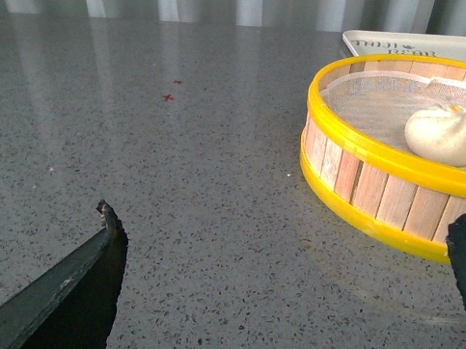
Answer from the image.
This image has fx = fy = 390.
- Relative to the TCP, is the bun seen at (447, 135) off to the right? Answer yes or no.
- yes
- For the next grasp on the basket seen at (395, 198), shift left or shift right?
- right
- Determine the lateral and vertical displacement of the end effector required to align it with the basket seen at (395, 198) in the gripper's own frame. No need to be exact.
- right 3in; down 3in
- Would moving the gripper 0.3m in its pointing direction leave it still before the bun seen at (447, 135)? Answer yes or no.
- no
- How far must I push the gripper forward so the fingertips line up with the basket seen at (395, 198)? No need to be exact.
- 5in
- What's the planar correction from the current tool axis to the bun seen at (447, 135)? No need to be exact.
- right 5in; down 2in
